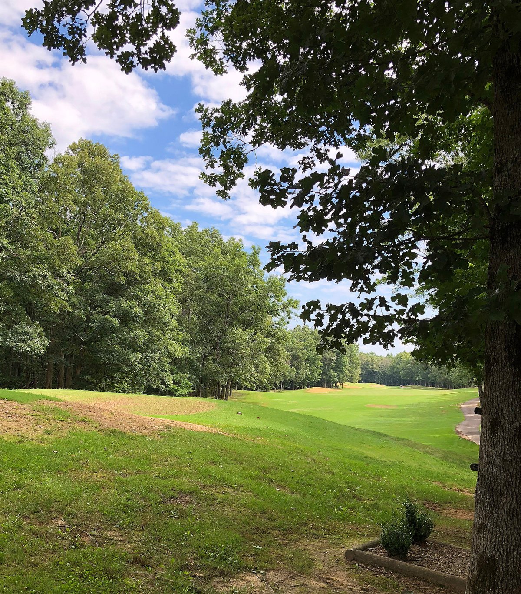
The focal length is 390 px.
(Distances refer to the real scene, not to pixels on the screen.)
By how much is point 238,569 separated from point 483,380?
12.5ft

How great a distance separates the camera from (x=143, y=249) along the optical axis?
2822cm

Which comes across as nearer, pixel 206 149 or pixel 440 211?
pixel 440 211

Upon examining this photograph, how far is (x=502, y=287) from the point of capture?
2848mm

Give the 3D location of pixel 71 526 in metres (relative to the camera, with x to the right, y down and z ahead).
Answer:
(-2.56, 3.10, 5.26)

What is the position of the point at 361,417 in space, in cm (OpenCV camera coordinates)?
(814, 970, 3134)

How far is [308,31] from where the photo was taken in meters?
3.88

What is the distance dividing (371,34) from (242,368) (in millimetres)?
28589

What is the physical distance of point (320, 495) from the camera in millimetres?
8719

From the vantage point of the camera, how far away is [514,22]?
2713 mm

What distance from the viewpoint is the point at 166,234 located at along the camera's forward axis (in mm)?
34344

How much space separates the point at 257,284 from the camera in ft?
110

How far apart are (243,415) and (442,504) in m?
11.7

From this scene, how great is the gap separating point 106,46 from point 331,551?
766 cm

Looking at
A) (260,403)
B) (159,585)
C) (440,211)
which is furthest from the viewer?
(260,403)

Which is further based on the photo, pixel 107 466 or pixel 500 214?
pixel 107 466

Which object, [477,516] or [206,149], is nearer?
[477,516]

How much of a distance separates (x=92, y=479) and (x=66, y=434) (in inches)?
124

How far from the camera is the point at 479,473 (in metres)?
3.83

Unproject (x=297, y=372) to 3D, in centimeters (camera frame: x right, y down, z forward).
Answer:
(686, 1396, 7181)

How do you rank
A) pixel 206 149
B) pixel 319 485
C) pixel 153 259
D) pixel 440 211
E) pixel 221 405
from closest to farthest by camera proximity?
1. pixel 440 211
2. pixel 206 149
3. pixel 319 485
4. pixel 221 405
5. pixel 153 259

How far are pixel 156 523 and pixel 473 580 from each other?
13.8 ft

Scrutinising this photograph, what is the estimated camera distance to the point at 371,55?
443cm
